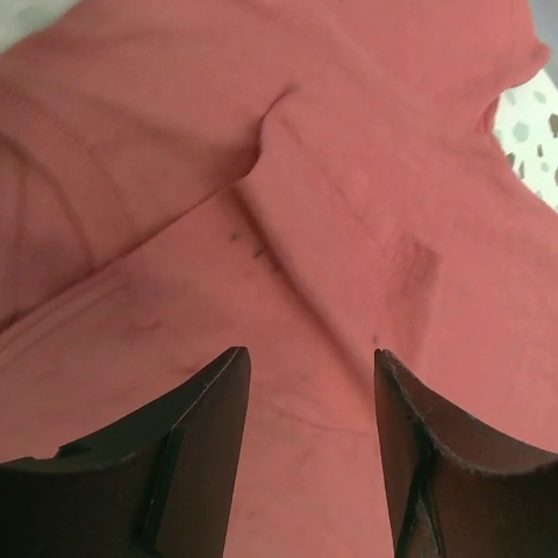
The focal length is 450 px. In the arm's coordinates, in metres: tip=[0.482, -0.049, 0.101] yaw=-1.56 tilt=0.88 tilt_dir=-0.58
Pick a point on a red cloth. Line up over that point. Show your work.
Red cloth: pixel (194, 179)
Where the gripper would land: (214, 310)
Gap right in the image ≈ -0.008 m
Gap up in the image ≈ 0.061 m
Image right, in the arm's axes = (cos(yaw), sin(yaw)) = (cos(-1.56), sin(-1.56)) = (0.011, -1.000)
Image up, in the arm's axes = (-sin(yaw), cos(yaw)) = (1.000, 0.011)
Move = gap right × image right + gap up × image up = -0.008 × (0.011, -1.000) + 0.061 × (1.000, 0.011) = (0.061, 0.009) m
Target = tip + move = (0.482, -0.049) + (0.061, 0.009) = (0.543, -0.040) m
Distance to move = √(0.061² + 0.009²) = 0.062 m
Lined up already (within 0.02 m)? 0.062 ≥ 0.02, so no
